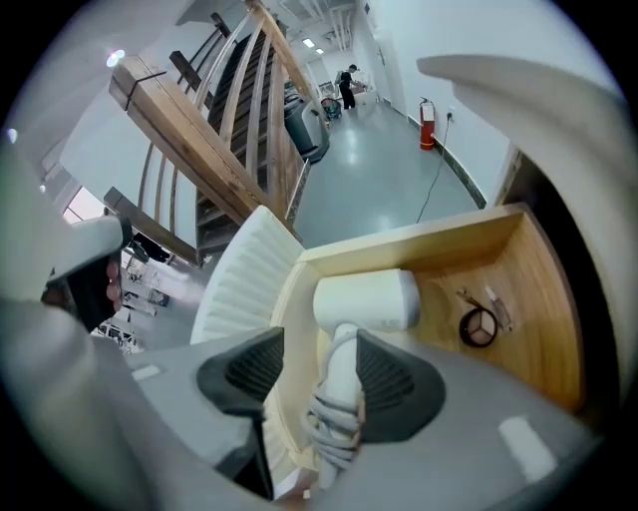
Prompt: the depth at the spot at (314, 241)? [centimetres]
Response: roughly 110.8 centimetres

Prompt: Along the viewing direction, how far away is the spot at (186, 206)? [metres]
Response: roughly 1.452 metres

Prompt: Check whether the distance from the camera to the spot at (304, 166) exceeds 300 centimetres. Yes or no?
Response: no

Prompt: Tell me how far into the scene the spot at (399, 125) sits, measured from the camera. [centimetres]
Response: roughly 160.4 centimetres

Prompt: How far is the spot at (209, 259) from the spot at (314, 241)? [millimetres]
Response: roughly 1310 millimetres

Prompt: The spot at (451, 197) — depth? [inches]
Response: roughly 31.6 inches

